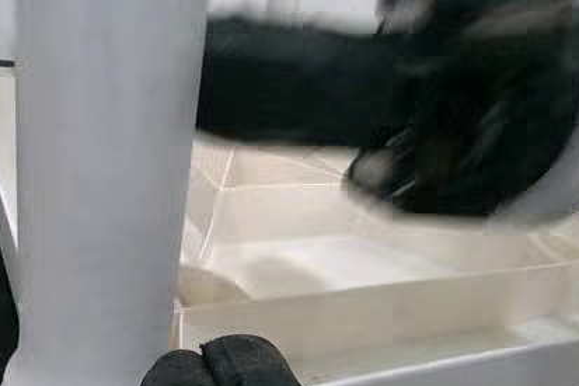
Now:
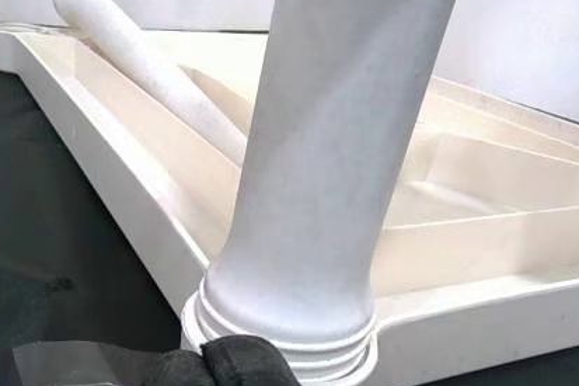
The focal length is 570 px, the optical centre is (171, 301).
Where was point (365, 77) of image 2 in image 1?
moved
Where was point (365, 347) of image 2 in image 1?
out of view
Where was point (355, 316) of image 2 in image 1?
out of view
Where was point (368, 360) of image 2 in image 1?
out of view
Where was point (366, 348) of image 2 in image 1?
out of view
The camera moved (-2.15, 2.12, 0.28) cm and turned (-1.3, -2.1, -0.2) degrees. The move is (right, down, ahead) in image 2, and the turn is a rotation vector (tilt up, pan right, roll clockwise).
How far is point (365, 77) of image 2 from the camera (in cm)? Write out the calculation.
In image 1: it moved, so can't triangulate
Depth ≈ 10.9 cm
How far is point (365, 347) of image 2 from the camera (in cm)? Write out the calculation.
In image 1: out of view, so can't triangulate
Depth ≈ 14.1 cm
